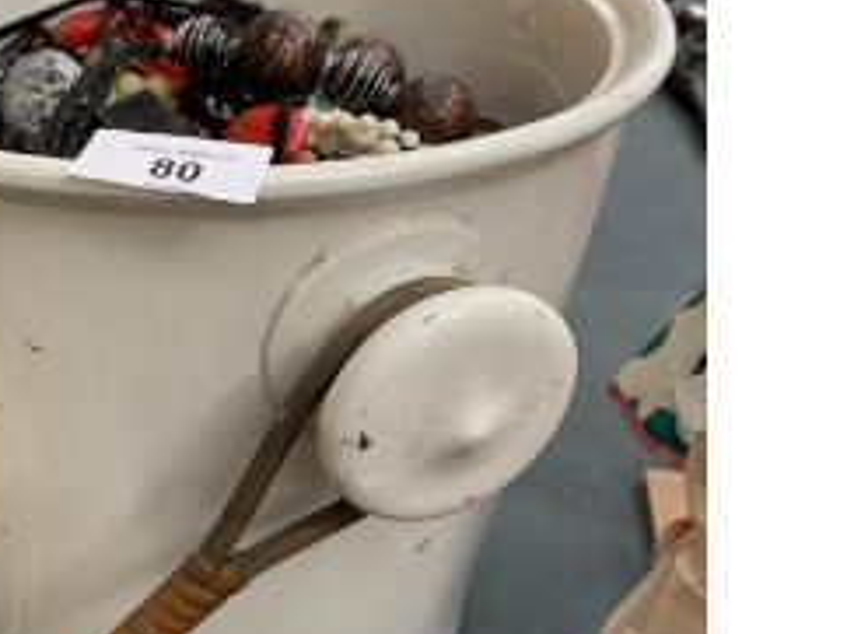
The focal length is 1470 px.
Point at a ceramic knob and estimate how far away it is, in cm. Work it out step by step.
Pixel: (446, 401)
Opposite edges: (337, 485), (561, 320)
Span in pixels = √((561 − 337)² + (485 − 320)²) = 278 px
Physical span ≈ 7.1 cm
Depth = focal length × physical span ÷ span in pixels = 1470 × 7.1 ÷ 278 = 37.5 cm
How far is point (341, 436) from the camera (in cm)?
37.3
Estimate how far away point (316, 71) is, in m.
0.506
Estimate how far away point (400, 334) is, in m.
0.364
